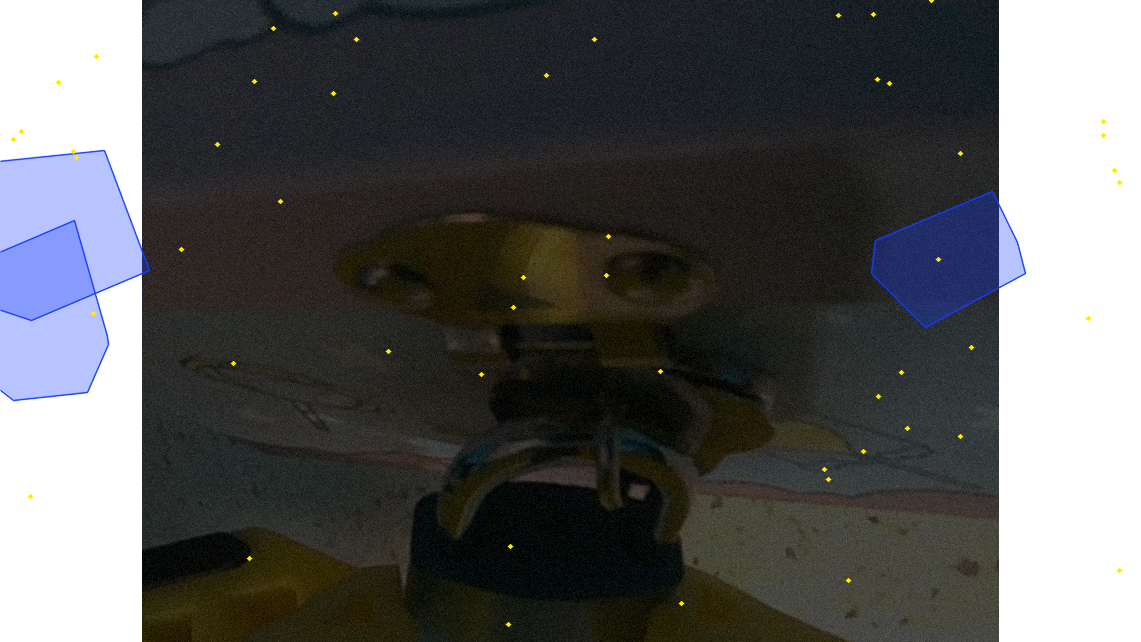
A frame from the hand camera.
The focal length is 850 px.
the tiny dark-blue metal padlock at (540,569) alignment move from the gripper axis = 0.000 meters right, then 0.017 meters up.
